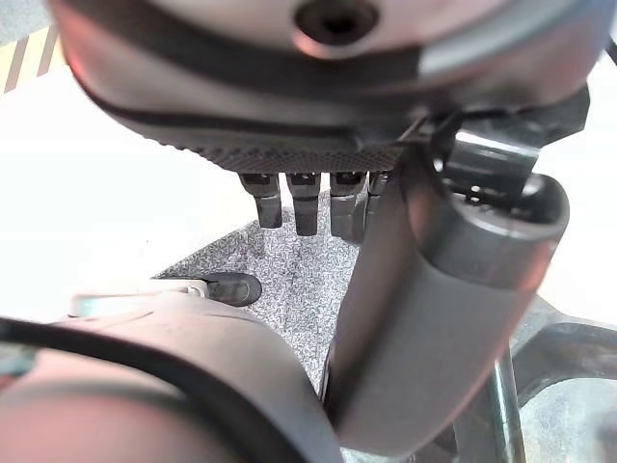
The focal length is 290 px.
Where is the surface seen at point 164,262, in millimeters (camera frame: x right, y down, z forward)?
(-322, 38, 590)

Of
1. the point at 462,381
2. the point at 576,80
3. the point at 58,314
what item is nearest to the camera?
the point at 576,80

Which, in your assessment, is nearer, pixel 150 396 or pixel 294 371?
pixel 150 396

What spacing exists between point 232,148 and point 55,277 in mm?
678

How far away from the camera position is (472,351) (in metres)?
0.064

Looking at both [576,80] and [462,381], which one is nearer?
[576,80]

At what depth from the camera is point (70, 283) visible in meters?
0.546

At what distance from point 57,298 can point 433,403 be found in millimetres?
699

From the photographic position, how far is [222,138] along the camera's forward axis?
0.204 ft

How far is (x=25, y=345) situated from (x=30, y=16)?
0.906 meters

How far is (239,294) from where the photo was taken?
0.593 metres

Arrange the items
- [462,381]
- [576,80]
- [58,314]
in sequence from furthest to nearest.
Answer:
[58,314] → [462,381] → [576,80]

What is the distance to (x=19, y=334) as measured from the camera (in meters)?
0.072

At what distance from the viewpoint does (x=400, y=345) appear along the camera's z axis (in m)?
0.068

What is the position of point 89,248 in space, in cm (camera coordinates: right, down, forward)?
(-45.1, 0.9, 56.0)

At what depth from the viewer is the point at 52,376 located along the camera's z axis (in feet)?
0.217

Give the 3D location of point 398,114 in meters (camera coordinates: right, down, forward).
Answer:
(0.013, -0.023, 0.053)

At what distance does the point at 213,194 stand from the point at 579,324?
28.79 inches

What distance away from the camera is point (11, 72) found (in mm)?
564

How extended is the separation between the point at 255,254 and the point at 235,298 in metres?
0.102

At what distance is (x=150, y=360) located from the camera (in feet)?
0.236

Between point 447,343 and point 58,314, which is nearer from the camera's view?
point 447,343

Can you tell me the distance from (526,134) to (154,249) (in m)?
0.655
